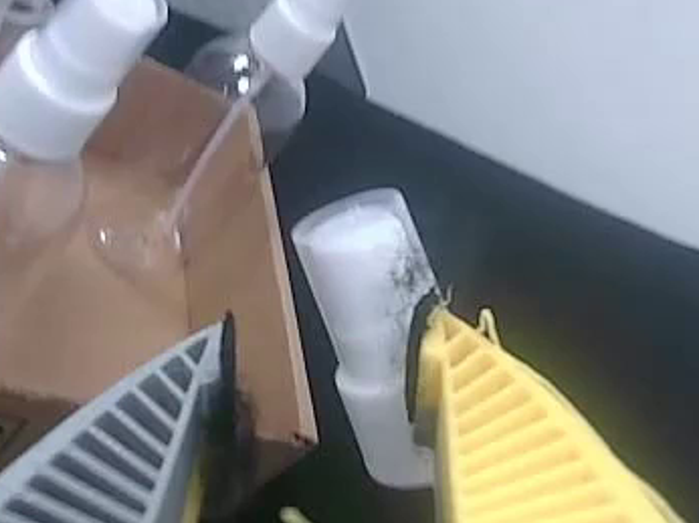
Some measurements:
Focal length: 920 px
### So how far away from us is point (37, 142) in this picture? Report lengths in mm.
about 196 millimetres

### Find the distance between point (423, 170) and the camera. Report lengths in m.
about 0.53 metres

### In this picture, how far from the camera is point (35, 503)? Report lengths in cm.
about 9 centimetres

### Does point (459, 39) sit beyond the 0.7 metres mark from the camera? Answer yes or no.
yes

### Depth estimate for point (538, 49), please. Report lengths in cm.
about 108 centimetres

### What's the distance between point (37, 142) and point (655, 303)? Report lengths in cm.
about 50 centimetres

